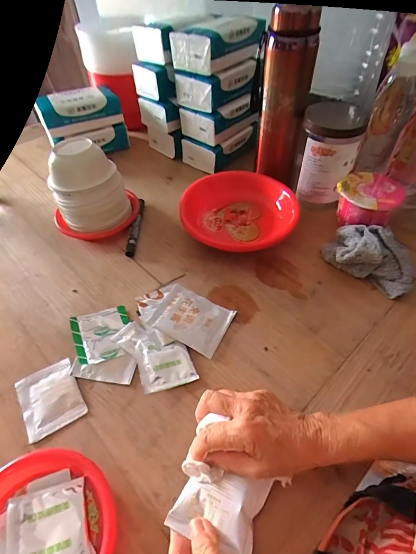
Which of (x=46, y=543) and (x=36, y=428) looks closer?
(x=46, y=543)

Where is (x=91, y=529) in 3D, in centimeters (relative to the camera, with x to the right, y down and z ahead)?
(-11.0, 23.8, 31.1)

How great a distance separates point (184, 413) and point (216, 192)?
13.81 inches

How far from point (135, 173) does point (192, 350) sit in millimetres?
427

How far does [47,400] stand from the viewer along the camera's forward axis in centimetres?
38.3

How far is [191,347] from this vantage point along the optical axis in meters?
0.420

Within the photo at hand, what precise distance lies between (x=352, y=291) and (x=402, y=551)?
295 mm

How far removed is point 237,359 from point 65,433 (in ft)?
0.702

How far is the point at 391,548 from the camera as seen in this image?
11.09 inches

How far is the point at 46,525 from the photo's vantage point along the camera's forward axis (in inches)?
11.88

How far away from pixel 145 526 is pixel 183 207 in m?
0.400

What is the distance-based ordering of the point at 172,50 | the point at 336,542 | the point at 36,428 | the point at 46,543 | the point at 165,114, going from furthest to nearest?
1. the point at 165,114
2. the point at 172,50
3. the point at 36,428
4. the point at 336,542
5. the point at 46,543

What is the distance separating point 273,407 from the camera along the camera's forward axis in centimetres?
33.0

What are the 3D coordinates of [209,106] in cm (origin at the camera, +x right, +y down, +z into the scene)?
(0.2, -30.4, 58.6)

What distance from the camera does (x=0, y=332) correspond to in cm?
44.8

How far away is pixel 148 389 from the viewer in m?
0.386

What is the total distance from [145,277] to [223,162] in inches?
11.68

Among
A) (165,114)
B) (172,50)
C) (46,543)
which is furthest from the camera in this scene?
(165,114)

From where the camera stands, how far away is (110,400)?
0.386 meters

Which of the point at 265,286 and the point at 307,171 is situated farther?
the point at 307,171

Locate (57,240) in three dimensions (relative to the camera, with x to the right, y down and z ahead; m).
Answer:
(-0.254, -0.061, 0.556)

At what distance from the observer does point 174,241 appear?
1.800 ft

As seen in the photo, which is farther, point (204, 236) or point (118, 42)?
point (118, 42)
